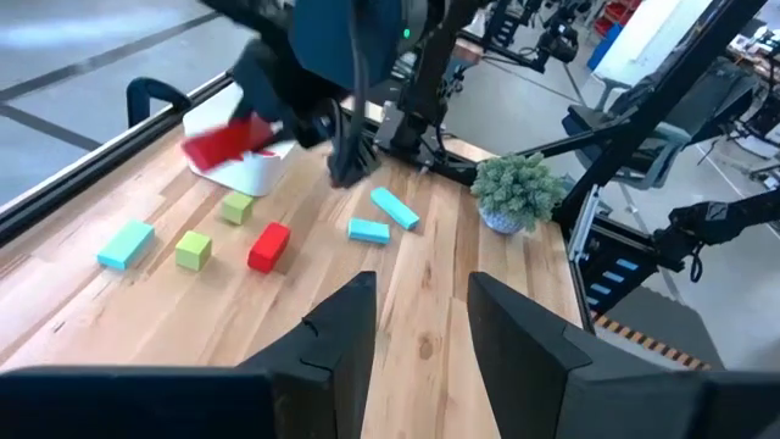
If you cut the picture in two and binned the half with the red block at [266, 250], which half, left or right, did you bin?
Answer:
left
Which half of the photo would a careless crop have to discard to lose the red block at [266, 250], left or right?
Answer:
left
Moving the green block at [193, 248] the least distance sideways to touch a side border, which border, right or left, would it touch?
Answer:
left
